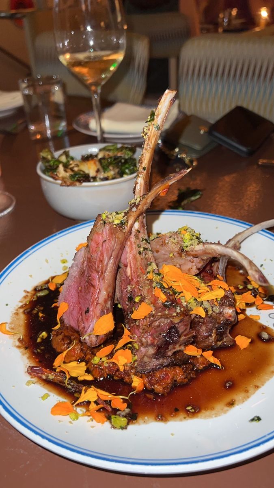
Prompt: Report the depth value at the roasted vegetable in bowl near (90, 165). Reply in plain English.
Response: Looks like 29.5 in.

Prompt: What's the depth of the white ceramic bowl near (87, 192) in this frame? Reply in plain English.
Response: 28.5 in.

Prompt: Work out how far the small white plate near (107, 136) is from the camera's viewpoint. Reply in plain English.
Response: 37.1 in.

Prompt: I'm checking: the small water glass near (44, 105) further than 70 in from the camera?
Response: No.

Prompt: what depth is the white folded napkin near (128, 118) at
Reply in plain English.
Response: Estimated at 38.0 in.

